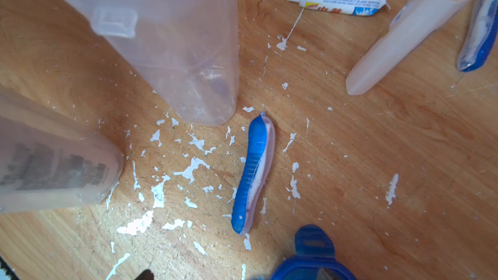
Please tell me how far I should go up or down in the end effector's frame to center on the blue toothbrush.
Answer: 0.4 cm up.
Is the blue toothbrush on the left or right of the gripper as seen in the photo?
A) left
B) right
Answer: B
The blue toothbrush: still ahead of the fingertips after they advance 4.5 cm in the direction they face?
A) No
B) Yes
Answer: B
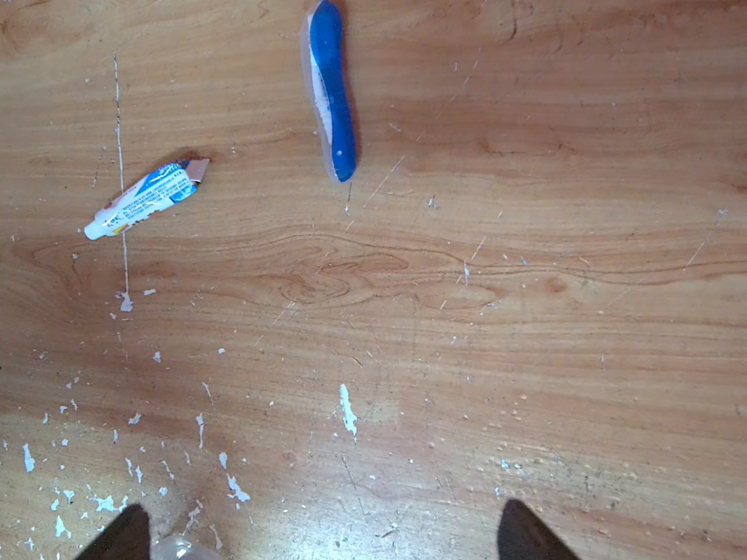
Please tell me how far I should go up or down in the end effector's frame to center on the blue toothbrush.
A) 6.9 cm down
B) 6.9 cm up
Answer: B
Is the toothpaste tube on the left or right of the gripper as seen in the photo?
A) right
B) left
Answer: B
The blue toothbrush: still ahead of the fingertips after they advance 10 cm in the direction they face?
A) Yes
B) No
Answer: A
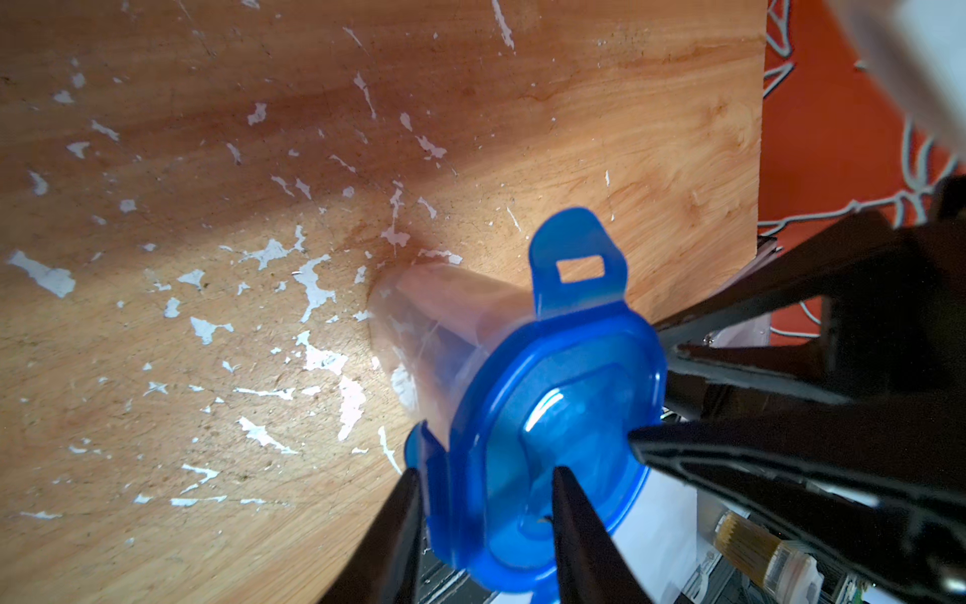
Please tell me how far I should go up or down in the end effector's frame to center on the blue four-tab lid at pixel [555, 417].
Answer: 1.0 cm up.
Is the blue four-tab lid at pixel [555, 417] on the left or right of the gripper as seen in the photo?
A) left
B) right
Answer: B
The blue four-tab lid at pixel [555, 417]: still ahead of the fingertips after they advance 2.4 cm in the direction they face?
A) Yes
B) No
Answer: B
